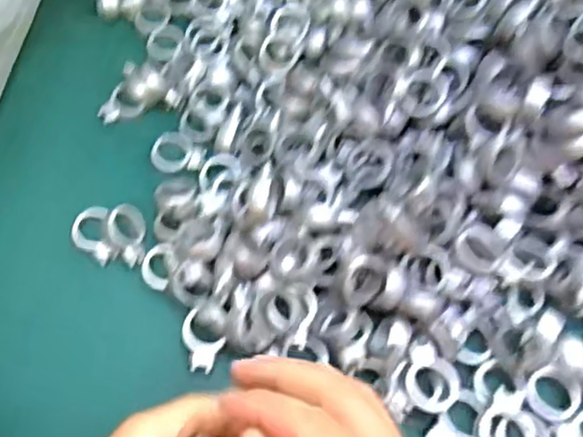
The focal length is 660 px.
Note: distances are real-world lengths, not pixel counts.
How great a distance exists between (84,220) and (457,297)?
217 mm

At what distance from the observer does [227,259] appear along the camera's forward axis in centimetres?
36.7

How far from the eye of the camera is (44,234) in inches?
15.12

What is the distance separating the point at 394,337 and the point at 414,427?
0.047m

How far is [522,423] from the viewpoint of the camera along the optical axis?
1.231ft

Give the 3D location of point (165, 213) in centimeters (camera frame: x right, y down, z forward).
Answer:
(-7.8, -0.4, 38.9)

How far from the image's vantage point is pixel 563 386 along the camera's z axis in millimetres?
395

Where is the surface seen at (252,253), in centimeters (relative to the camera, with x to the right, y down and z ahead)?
(-2.4, 1.8, 37.2)

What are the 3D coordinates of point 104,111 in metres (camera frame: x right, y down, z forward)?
(-0.128, -0.073, 0.423)

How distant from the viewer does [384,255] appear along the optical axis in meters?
0.383

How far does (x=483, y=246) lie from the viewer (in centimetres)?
39.8

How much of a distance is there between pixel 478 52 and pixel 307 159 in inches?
5.52

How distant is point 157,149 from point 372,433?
0.227m

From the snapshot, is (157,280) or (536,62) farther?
(536,62)

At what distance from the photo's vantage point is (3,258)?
375 mm

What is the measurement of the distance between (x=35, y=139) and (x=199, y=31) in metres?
0.138

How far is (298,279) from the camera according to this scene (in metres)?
0.372

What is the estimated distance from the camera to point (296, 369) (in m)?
0.280

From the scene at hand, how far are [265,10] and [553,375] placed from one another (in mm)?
282

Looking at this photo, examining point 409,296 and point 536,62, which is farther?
point 536,62
